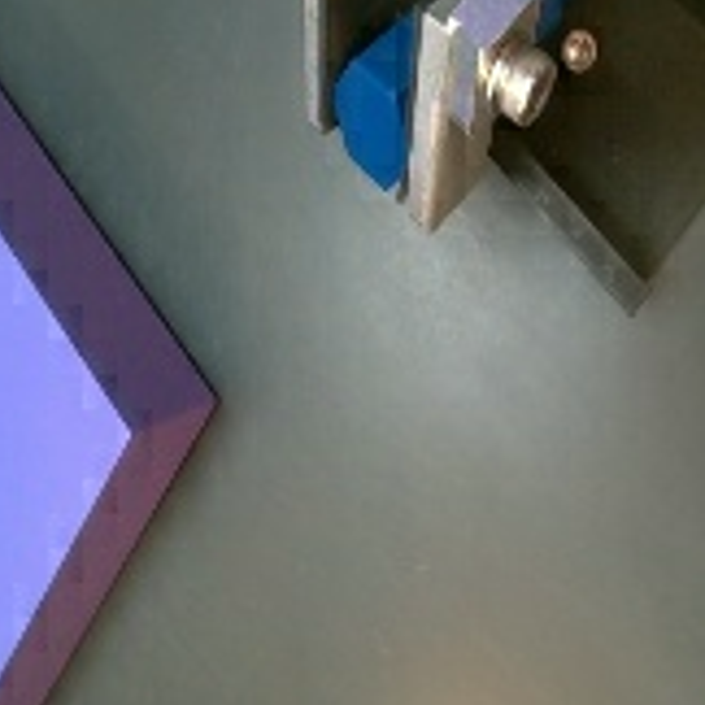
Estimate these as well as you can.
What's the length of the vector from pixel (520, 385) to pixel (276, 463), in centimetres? 9.3 cm
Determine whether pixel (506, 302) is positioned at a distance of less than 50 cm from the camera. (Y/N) Y
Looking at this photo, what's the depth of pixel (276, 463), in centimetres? 25.8 cm
